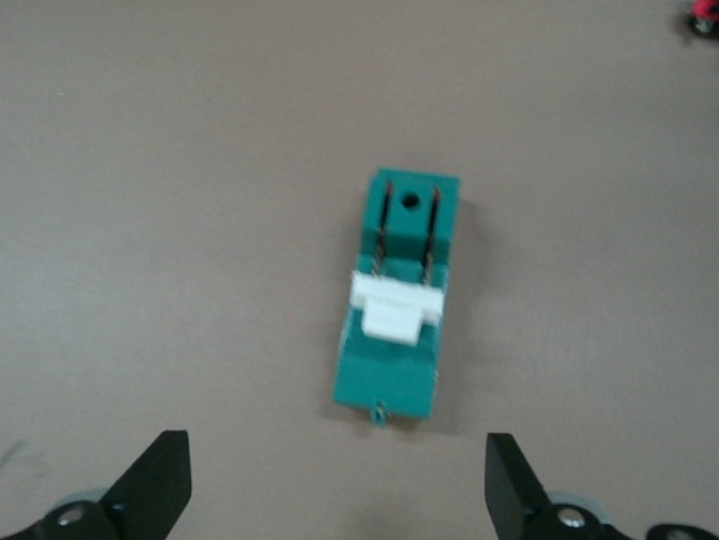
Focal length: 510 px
If you measured from the camera, would the spot at column 666, row 59 or the spot at column 150, row 376 be closer?
Answer:
The spot at column 150, row 376
How far does the camera sit from the spot at column 583, row 112? A rough figure will do.
Answer:
Roughly 286 millimetres
Estimate the distance from the camera to the spot at column 267, row 375. A rough figure will do.
Answer:
Roughly 250 millimetres
How far off is the spot at column 666, row 59 from the spot at column 345, row 271? A rough figure will do.
Answer:
Roughly 230 millimetres
